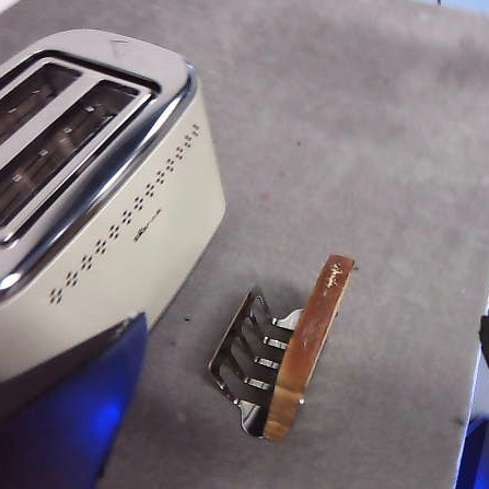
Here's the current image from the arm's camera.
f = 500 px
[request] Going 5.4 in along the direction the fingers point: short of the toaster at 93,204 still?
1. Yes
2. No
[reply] 1
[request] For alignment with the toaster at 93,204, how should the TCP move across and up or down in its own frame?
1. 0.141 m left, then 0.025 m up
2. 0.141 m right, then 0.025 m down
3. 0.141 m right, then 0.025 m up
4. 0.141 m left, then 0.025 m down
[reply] 4
